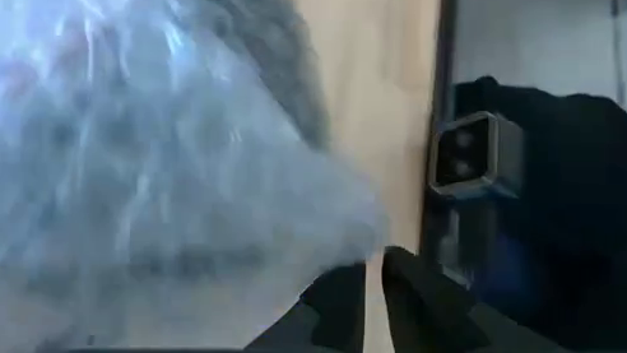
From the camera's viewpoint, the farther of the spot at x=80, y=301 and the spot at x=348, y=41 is the spot at x=348, y=41.
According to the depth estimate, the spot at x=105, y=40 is 16 centimetres from the camera.
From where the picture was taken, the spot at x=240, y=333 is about 18 centimetres away.
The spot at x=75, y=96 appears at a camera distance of 16 centimetres.
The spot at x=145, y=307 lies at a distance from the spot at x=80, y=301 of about 2 centimetres.
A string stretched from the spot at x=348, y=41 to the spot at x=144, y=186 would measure 15 centimetres.
